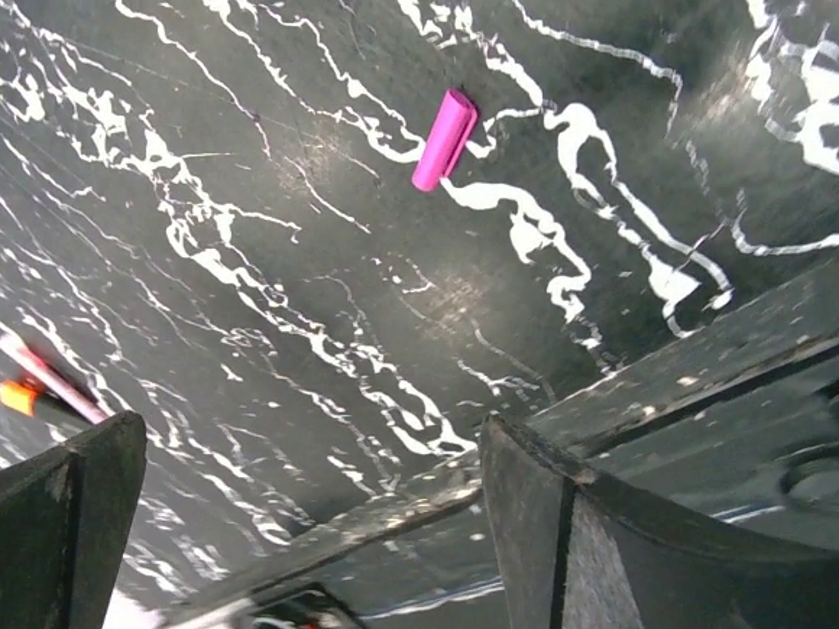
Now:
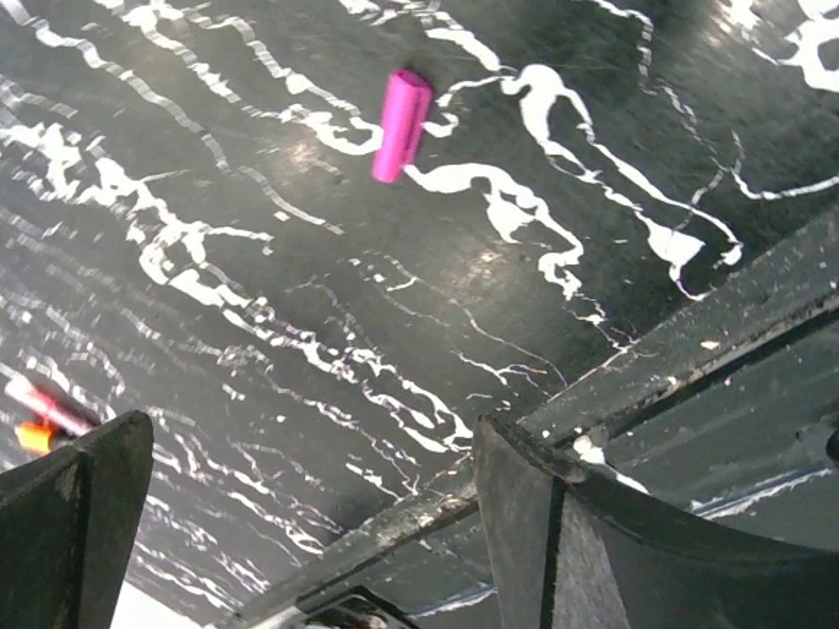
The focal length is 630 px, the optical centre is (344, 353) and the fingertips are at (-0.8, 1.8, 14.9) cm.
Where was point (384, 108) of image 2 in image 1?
[434, 123]
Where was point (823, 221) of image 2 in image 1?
[803, 280]
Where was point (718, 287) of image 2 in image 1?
[705, 326]
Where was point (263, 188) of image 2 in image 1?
[302, 181]
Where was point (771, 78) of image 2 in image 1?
[775, 149]
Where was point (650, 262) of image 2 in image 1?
[647, 297]
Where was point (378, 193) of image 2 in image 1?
[411, 199]
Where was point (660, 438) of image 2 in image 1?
[631, 463]
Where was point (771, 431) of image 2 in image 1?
[731, 466]
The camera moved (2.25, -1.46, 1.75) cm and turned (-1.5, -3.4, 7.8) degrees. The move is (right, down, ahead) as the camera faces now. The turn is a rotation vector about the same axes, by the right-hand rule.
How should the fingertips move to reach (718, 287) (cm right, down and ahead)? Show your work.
Match in image 1: (705, 326)
Lens distortion: small
Without the rotation = (705, 326) rotated by (1.5, 3.4, -7.8) degrees = (749, 255)
Disparity in y = 255 - 287 = -32 px
Pixels from centre = 255 - 353 = -98 px
Depth = (focal length * move down - pixels from centre * move ahead) / disparity = (630 * (-1.46) - (-98) * 1.75) / (-32) = (-919.8 - (-171.5)) / (-32) = -748.3 / (-32) = 23.4 cm
Right of the camera: about 14.1 cm
Down from the camera: about -2.5 cm
From the fingertips = (right, down, depth) - fingertips = (14.1, -2.5, 23.4) - (-0.8, 1.8, 14.9) = (14.9, -4.3, 8.5) cm
Between the fingers? no
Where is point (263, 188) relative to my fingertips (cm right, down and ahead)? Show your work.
Match in image 1: (302, 181)
Lens distortion: small
Without the rotation = (302, 181) rotated by (1.5, 3.4, -7.8) degrees = (315, 169)
Disparity in x = 315 - 263 = 52 px
Pixels from centre = 315 - 344 = -29 px
Depth = (focal length * move right - pixels from centre * move ahead) / disparity = (630 * 2.25 - (-29) * 1.75) / 52 = (1417.5 - (-50.75)) / 52 = 1468.25 / 52 = 28.2 cm
Right of the camera = (x - centre x) * depth / focal length = (263 - 344) * 28.2 / 630 = -3.6 cm
Down from the camera = (y - centre y) * depth / focal length = (188 - 353) * 28.2 / 630 = -7.4 cm
From the fingertips = (right, down, depth) - fingertips = (-3.6, -7.4, 28.2) - (-0.8, 1.8, 14.9) = (-2.8, -9.2, 13.3) cm
Between the fingers? no
